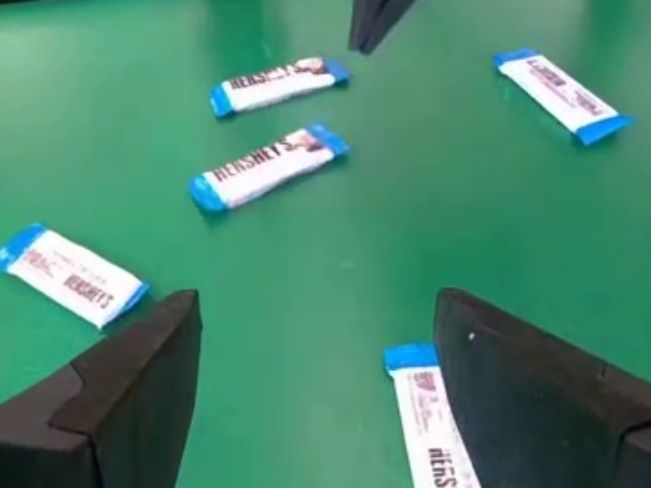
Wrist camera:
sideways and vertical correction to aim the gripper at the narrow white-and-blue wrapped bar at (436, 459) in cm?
5.5 to the right, 11.3 down
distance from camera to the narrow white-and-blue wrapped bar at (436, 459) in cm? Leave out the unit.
22.9
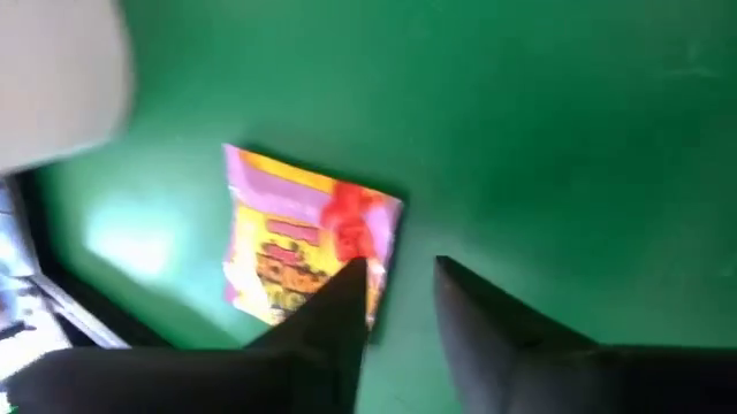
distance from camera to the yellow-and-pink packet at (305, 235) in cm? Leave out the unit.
15.1
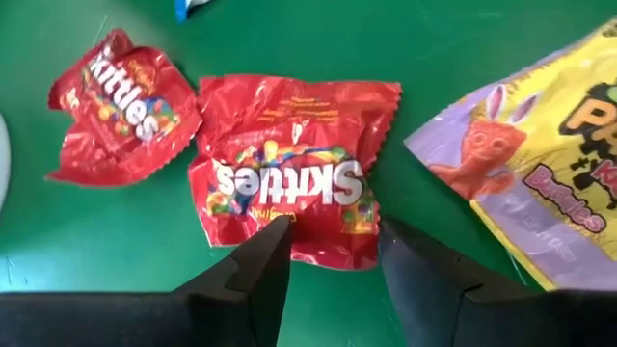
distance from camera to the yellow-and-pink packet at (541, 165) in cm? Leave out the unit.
9.0
